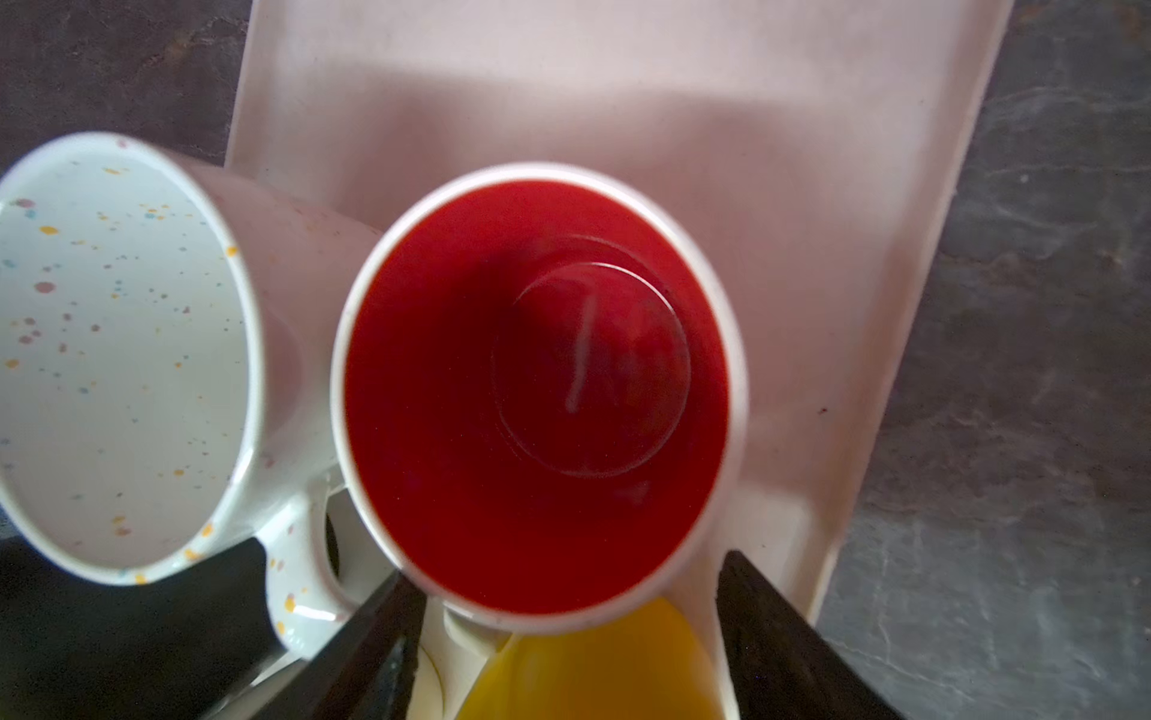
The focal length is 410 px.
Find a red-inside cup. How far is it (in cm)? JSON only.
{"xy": [541, 373], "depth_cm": 14.9}
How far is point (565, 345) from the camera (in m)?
0.147
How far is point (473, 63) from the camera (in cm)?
16.3
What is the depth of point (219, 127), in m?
0.198
